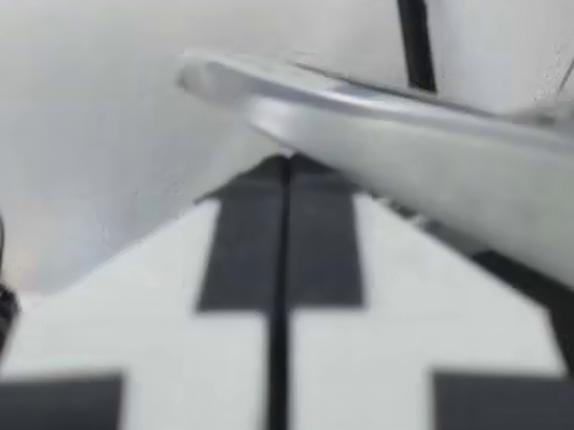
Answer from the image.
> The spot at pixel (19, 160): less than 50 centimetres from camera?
no
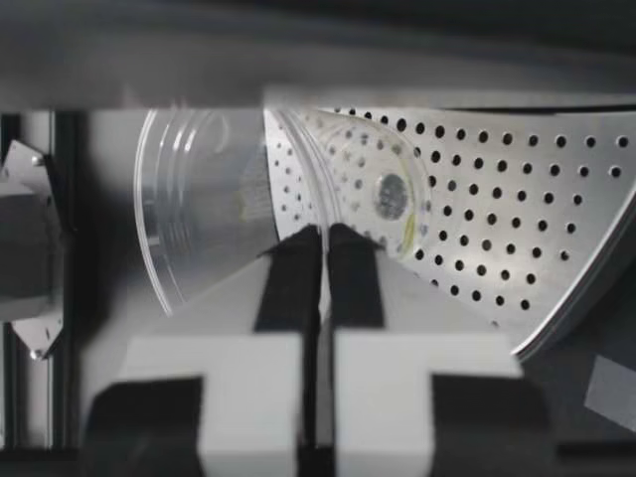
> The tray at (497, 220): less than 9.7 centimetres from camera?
no
